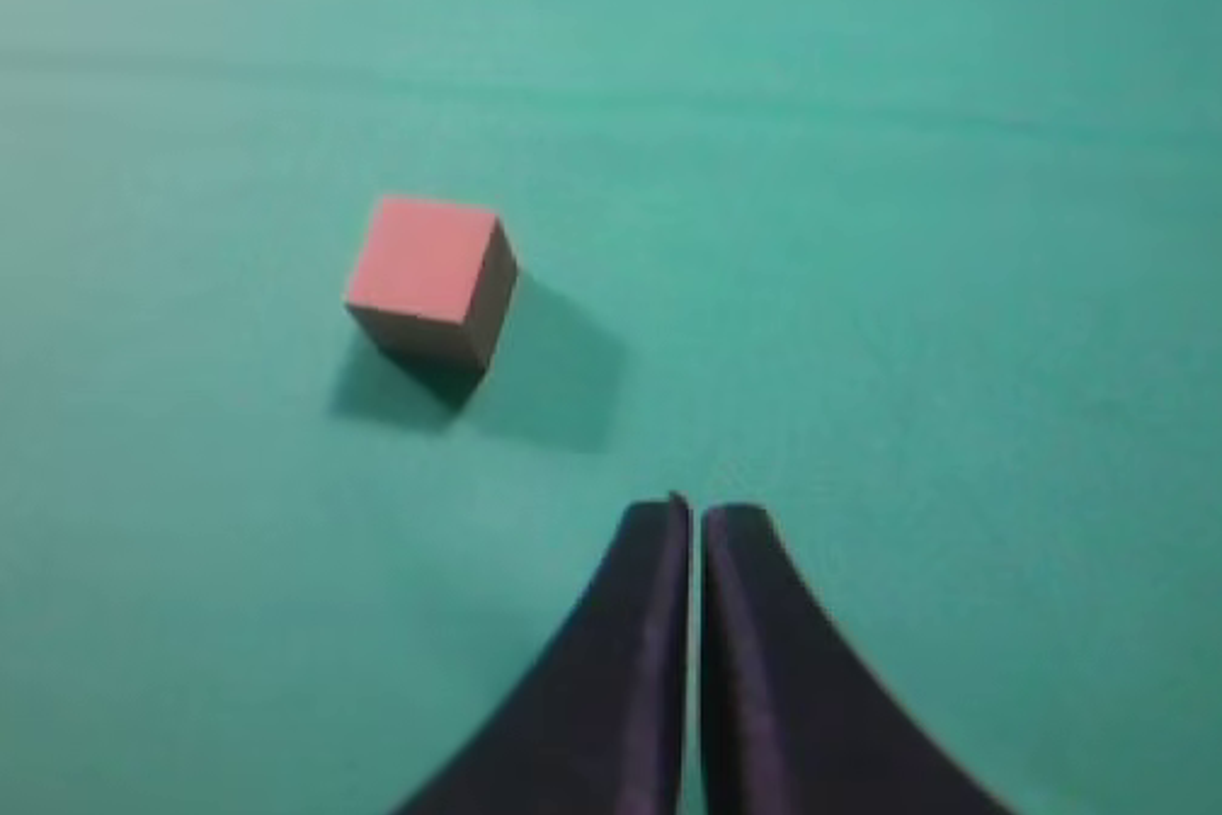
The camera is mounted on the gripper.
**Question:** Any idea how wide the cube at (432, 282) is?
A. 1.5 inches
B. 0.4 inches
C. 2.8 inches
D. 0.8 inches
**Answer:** A

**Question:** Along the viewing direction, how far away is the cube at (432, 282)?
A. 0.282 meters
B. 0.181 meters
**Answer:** A

